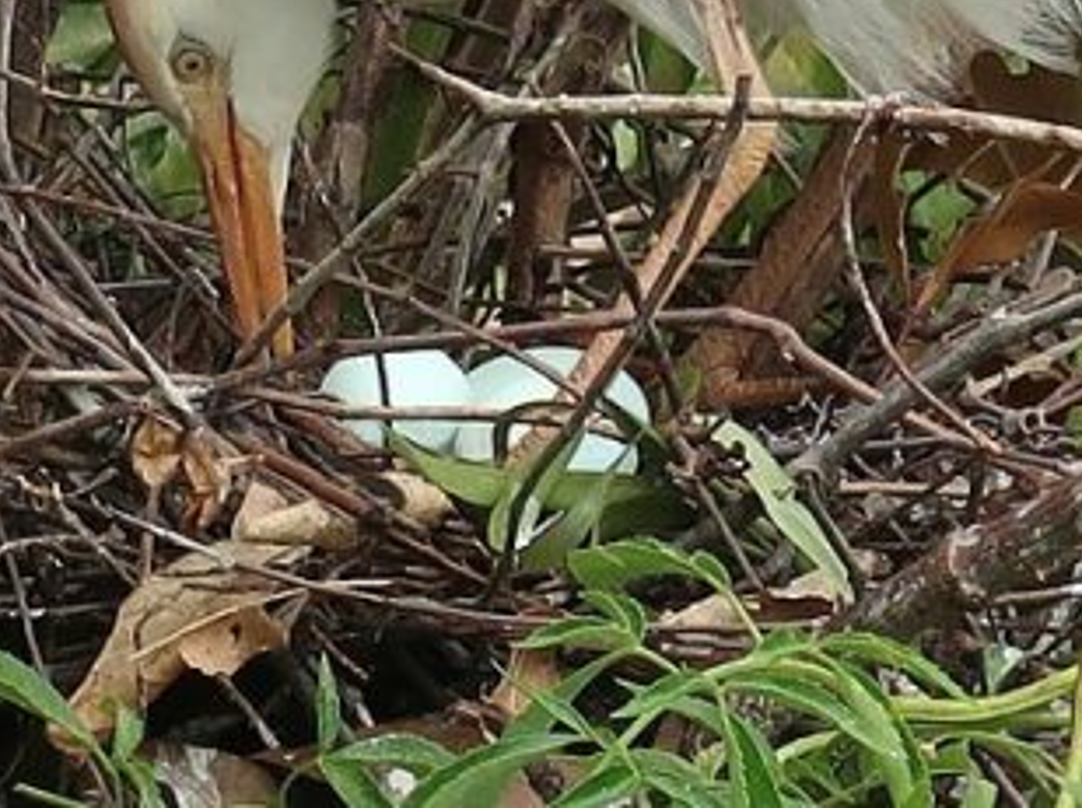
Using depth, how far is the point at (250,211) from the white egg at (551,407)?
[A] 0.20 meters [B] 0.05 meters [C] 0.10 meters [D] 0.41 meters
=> A
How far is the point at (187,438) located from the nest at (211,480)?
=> 0.01 meters.
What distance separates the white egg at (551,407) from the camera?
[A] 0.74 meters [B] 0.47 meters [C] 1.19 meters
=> C
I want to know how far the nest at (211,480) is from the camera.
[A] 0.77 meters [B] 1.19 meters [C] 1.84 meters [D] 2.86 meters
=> B
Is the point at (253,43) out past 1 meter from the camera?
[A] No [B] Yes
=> B
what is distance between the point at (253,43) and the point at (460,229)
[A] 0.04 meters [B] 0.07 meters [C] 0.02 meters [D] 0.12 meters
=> B
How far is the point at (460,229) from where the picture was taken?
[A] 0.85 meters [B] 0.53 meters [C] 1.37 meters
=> C
